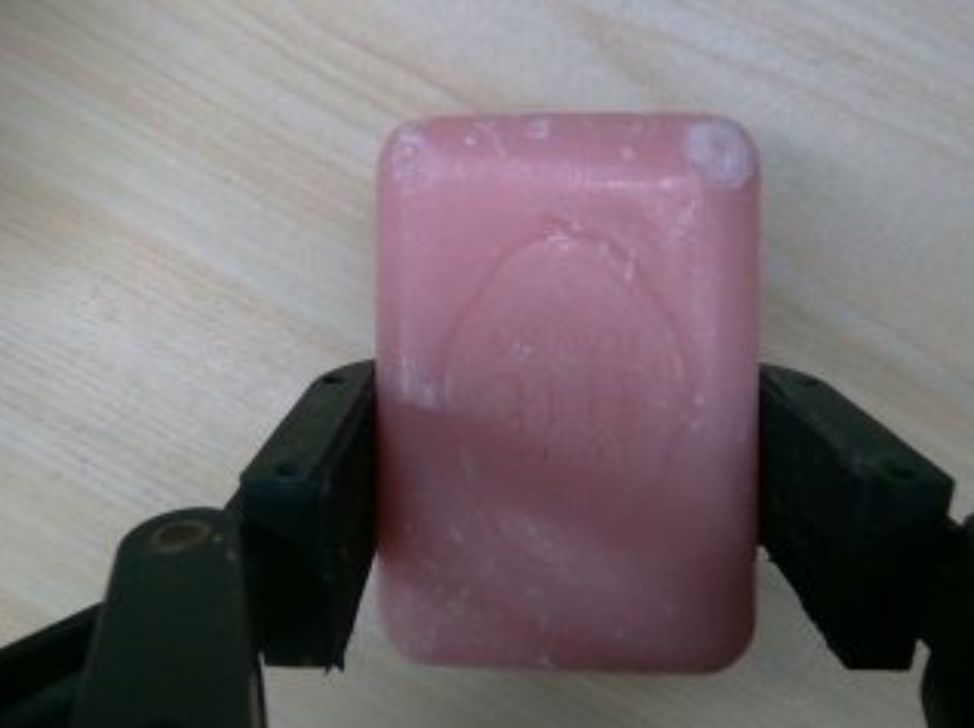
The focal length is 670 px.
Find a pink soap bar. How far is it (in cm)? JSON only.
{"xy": [566, 360], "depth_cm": 7.9}
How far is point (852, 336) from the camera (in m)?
0.12
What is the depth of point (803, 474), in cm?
7.8
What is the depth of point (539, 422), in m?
0.08
